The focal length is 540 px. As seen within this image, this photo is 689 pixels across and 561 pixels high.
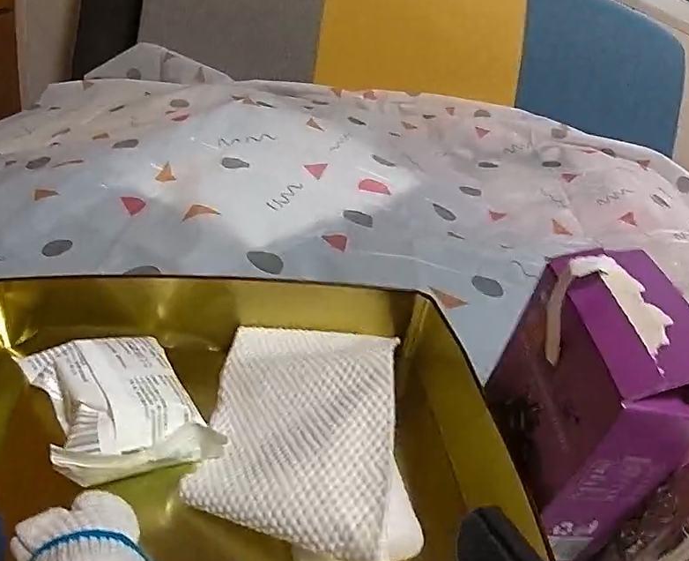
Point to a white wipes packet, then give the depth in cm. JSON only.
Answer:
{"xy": [116, 408], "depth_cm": 22.3}

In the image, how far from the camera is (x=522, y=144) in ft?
2.847

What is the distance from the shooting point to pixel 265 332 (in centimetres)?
32.5

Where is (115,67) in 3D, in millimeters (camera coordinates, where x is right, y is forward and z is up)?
(-453, 1002, 462)

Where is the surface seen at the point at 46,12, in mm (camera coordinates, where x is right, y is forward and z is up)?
(-776, 1214, 784)

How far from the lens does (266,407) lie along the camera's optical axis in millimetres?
265

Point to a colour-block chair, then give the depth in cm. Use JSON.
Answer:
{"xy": [411, 11], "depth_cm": 94.8}

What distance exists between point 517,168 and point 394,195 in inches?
11.55

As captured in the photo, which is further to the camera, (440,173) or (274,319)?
(440,173)

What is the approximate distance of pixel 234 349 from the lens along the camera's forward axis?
309mm

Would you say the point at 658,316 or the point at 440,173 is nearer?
the point at 658,316

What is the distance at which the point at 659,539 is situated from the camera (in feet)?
0.660

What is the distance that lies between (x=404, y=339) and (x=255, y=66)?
81.7 centimetres

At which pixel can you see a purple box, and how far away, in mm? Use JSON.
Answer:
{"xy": [615, 400], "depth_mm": 186}

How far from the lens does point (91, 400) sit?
22.6cm

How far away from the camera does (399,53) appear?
0.973m

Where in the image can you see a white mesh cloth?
(304, 437)

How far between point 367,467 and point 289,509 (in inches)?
1.43

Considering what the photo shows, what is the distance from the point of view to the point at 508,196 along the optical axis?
0.725m

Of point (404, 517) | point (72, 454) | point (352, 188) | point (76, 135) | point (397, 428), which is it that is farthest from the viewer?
point (76, 135)

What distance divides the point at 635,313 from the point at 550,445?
0.227 feet
